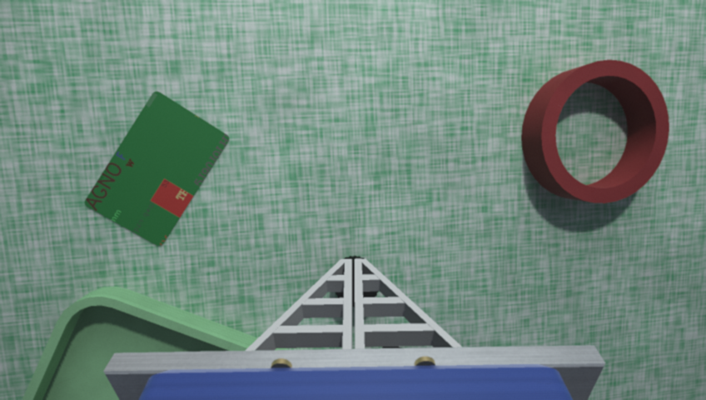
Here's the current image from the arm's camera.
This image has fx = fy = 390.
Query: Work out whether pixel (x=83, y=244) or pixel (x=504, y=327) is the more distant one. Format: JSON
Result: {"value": "pixel (x=504, y=327)"}
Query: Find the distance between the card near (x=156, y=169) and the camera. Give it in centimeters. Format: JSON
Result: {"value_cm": 25.0}
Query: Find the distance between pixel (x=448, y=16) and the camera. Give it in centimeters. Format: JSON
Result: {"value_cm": 26.6}
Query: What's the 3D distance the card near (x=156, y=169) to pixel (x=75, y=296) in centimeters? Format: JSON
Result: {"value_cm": 9.8}
